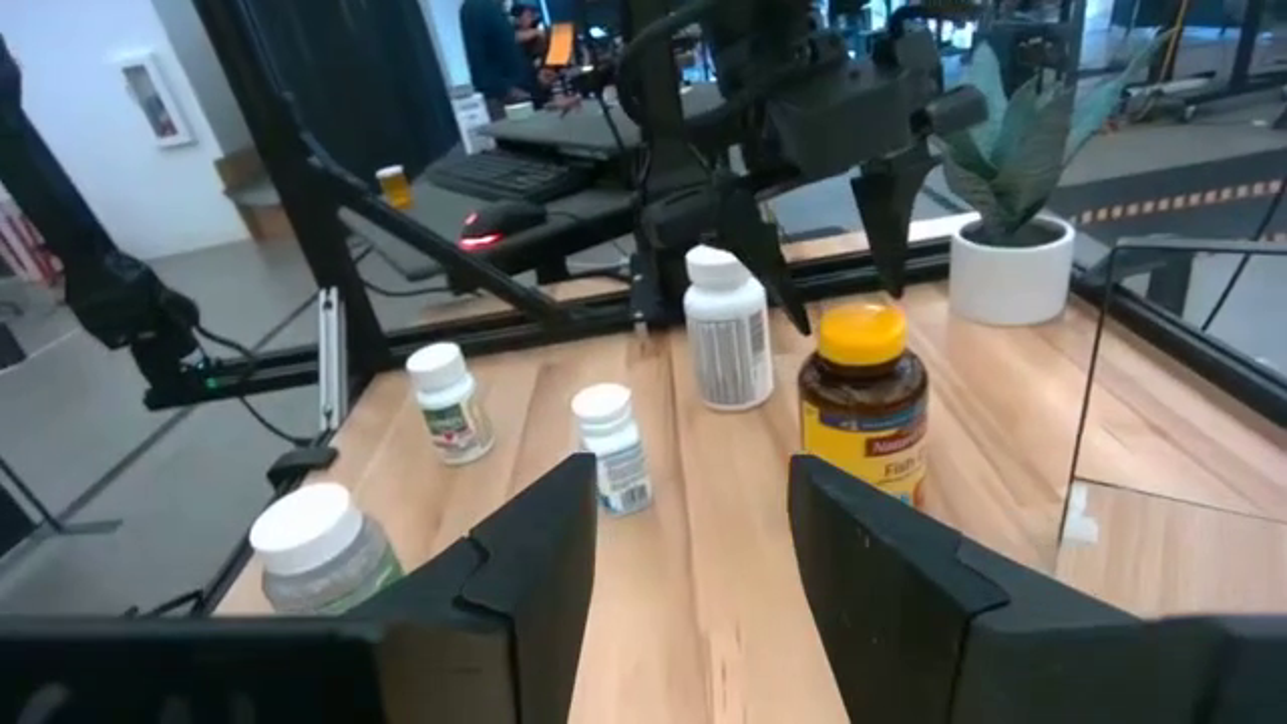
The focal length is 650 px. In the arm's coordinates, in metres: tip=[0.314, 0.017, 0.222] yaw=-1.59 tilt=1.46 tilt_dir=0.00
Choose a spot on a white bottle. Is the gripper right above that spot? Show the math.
White bottle: pixel (726, 304)
Spot straight below the gripper: below the picture
Offset right in the picture: about 0.032 m
Offset up in the picture: about 0.376 m
Picture right, in the arm's axes = (cos(yaw), sin(yaw)) = (cos(-1.59), sin(-1.59)) = (-0.019, -1.000)
Picture up, in the arm's axes = (-sin(yaw), cos(yaw)) = (1.000, -0.019)
Move = offset right * picture right + offset up * picture up = 0.032 * (-0.019, -1.000) + 0.376 * (1.000, -0.019) = (0.375, -0.039) m
New position = tip + move = (0.314, 0.017) + (0.375, -0.039) = (0.689, -0.022) m
Length of the move = sqrt(0.375^2 + (-0.039)^2) = 0.377 m
Lined up (within 0.02 m)? 0.377 >= 0.02, so no
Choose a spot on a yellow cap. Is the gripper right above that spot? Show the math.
Yellow cap: pixel (865, 328)
Spot straight below the gripper: below the picture
Offset right in the picture: about 0.095 m
Offset up in the picture: about 0.232 m
Picture right, in the arm's axes = (cos(yaw), sin(yaw)) = (cos(-1.59), sin(-1.59)) = (-0.019, -1.000)
Picture up, in the arm's axes = (-sin(yaw), cos(yaw)) = (1.000, -0.019)
Move = offset right * picture right + offset up * picture up = 0.095 * (-0.019, -1.000) + 0.232 * (1.000, -0.019) = (0.230, -0.099) m
New position = tip + move = (0.314, 0.017) + (0.230, -0.099) = (0.544, -0.082) m
Length of the move = sqrt(0.230^2 + (-0.099)^2) = 0.250 m
Lined up (within 0.02 m)? 0.250 >= 0.02, so no
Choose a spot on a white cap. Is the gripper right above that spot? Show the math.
White cap: pixel (306, 529)
Spot straight below the gripper: below the picture
Offset right in the picture: about -0.198 m
Offset up in the picture: about 0.157 m
Picture right, in the arm's axes = (cos(yaw), sin(yaw)) = (cos(-1.59), sin(-1.59)) = (-0.019, -1.000)
Picture up, in the arm's axes = (-sin(yaw), cos(yaw)) = (1.000, -0.019)
Move = offset right * picture right + offset up * picture up = -0.198 * (-0.019, -1.000) + 0.157 * (1.000, -0.019) = (0.161, 0.195) m
New position = tip + move = (0.314, 0.017) + (0.161, 0.195) = (0.475, 0.212) m
Length of the move = sqrt(0.161^2 + 0.195^2) = 0.253 m
Lined up (within 0.02 m)? 0.253 >= 0.02, so no
